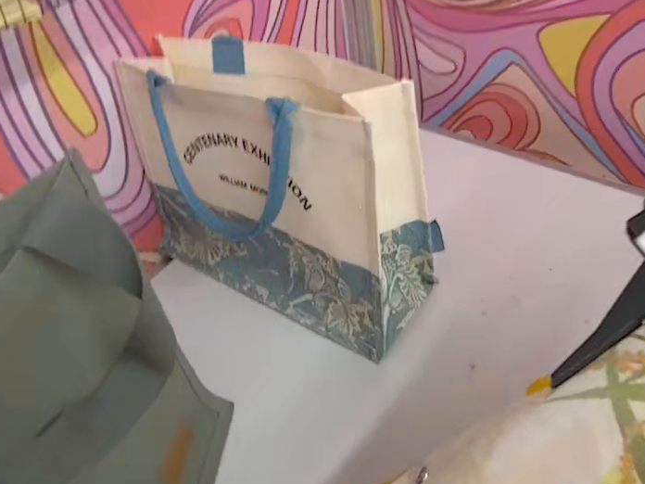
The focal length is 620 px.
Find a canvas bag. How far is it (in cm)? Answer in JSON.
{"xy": [273, 135], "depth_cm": 55.4}
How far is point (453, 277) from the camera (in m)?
0.70
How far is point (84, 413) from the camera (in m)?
0.39
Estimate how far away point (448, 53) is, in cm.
93.0
